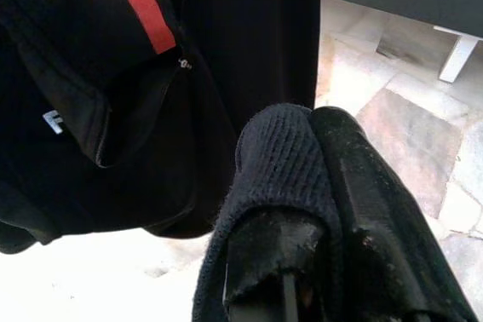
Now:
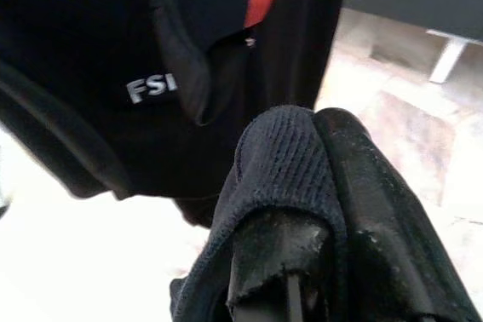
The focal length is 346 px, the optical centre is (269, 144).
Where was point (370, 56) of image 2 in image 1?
[377, 51]
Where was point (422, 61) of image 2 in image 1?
[432, 58]
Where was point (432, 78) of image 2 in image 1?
[442, 77]
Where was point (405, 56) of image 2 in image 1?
[414, 52]
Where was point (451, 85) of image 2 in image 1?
[463, 85]
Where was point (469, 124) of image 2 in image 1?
[479, 129]
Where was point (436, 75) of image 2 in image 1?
[446, 73]
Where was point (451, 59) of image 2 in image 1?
[463, 56]
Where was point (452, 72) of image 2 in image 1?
[464, 71]
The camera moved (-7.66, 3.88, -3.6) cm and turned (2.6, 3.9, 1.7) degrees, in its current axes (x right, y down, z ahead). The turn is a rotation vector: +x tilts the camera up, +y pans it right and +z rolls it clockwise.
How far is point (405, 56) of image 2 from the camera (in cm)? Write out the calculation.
Same point in image 1: (414, 52)
Lens distortion: small
Corrected for the turn = (414, 52) rotated by (-2.6, -3.9, -1.7) degrees = (383, 67)
Parallax in x = 383 - 405 = -22 px
Pixels from centre = 383 - 269 = 114 px
Depth = (focal length · move right - pixels from centre · move ahead) / parallax = (346 · (-7.66) - 114 · (-3.6)) / (-22) = (-2650.36 - (-410.4)) / (-22) = -2239.96 / (-22) = 101.8 cm
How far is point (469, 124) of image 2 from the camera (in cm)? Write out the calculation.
Same point in image 1: (479, 129)
Lens distortion: small
Corrected for the turn = (479, 129) rotated by (-2.6, -3.9, -1.7) degrees = (447, 139)
Parallax in x = 447 - 469 = -22 px
Pixels from centre = 447 - 269 = 178 px
Depth = (focal length · move right - pixels from centre · move ahead) / parallax = (346 · (-7.66) - 178 · (-3.6)) / (-22) = (-2650.36 - (-640.8)) / (-22) = -2009.56 / (-22) = 91.3 cm
